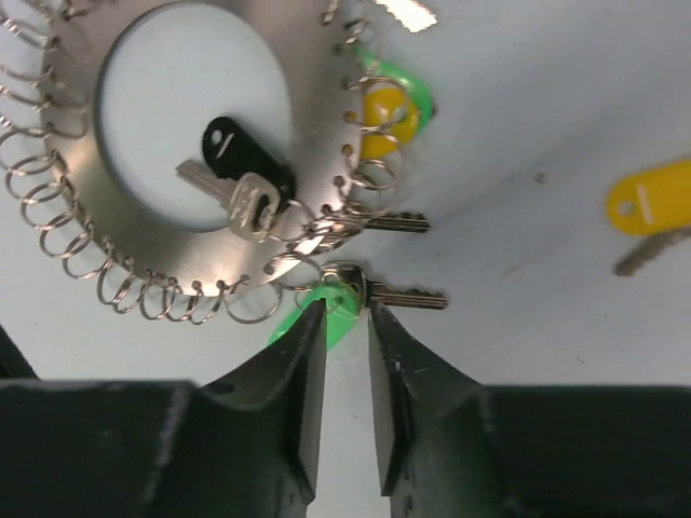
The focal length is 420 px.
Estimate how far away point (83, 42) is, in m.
0.170
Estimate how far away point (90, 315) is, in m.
0.199
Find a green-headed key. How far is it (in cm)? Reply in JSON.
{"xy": [337, 313], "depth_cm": 17.5}
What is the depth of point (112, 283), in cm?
19.3
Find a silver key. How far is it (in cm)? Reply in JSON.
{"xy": [245, 180], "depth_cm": 16.7}
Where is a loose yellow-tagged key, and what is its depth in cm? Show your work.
Position in the image: (648, 198)
Edges: (645, 171), (657, 233)
Span in pixels = sqrt((657 - 645)**2 + (233 - 171)**2) = 63 px
Actual span ~ 2.4 cm
Depth = focal length * actual span / span in pixels = 420 * 2.4 / 63 = 16.0 cm
